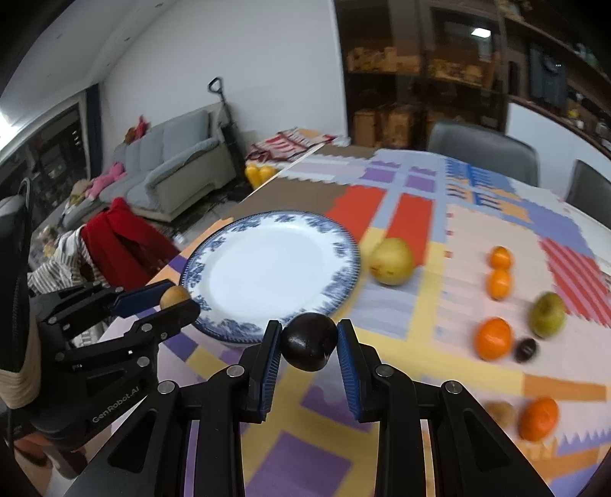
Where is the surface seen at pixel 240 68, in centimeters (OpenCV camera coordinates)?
(-54.3, -153.7, 132.5)

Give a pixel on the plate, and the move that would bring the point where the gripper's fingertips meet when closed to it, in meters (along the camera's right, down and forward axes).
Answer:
(214, 245), offset (-0.132, -0.062, 0.178)

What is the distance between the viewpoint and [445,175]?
1.392 ft

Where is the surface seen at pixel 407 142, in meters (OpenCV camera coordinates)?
(0.543, -0.666, 1.097)

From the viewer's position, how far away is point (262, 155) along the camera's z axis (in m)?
1.25

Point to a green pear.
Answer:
(547, 314)

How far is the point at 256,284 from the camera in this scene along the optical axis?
0.26 m

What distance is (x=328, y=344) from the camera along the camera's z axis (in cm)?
10.7

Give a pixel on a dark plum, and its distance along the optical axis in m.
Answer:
[309,341], 0.104 m

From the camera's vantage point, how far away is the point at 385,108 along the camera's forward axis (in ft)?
3.38

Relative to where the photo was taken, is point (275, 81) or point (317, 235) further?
point (275, 81)

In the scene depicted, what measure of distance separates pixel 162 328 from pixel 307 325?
93 millimetres

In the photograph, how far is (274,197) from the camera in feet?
1.34

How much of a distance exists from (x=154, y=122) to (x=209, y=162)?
151.9 cm

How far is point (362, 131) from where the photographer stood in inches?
45.50

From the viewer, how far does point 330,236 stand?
293 millimetres

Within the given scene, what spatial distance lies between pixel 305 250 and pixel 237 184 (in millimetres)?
1967

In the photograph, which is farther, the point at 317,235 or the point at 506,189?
the point at 506,189

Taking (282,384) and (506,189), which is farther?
(506,189)

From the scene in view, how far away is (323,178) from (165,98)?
2.68m
